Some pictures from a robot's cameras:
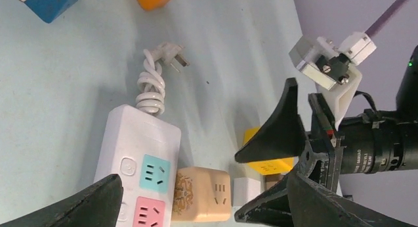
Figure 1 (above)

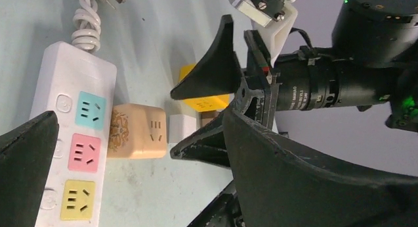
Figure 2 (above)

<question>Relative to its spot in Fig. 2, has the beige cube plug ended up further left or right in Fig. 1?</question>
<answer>Right.</answer>
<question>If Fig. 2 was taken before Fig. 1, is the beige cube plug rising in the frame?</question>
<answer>No.</answer>
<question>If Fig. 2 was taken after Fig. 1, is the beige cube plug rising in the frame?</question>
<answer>Yes.</answer>
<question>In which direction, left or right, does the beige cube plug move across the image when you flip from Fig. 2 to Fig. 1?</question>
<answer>Right.</answer>
